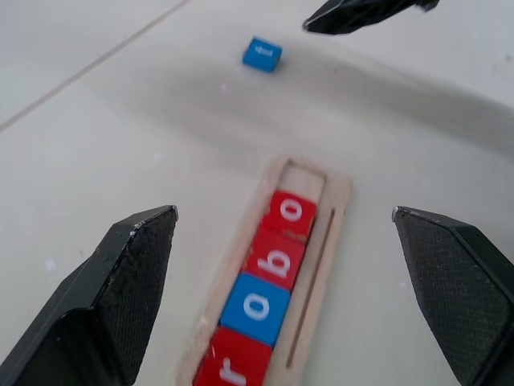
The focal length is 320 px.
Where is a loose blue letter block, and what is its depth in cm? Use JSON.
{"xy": [263, 54], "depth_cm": 27.4}
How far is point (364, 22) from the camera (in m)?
0.177
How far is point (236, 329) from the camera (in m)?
0.161
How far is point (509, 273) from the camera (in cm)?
6.1
